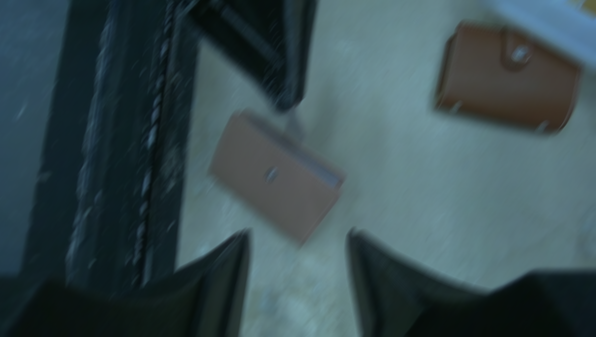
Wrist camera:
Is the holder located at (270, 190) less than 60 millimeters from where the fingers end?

no

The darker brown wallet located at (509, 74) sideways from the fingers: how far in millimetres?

right: 180 millimeters

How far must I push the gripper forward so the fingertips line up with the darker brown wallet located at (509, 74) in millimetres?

159 millimeters

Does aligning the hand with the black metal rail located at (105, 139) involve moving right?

no

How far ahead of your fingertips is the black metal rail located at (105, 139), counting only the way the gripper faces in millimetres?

162 millimeters

